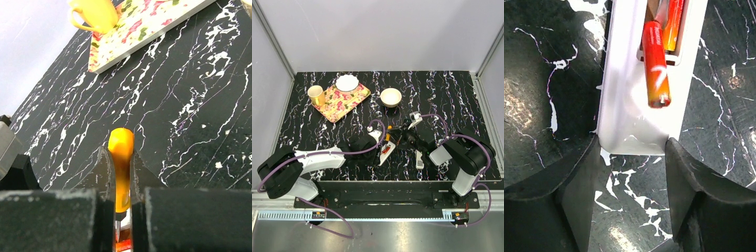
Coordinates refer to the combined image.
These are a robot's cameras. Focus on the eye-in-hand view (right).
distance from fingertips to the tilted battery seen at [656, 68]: 55 mm.
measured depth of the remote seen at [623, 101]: 138 mm.
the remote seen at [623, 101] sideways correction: Left by 4 mm.
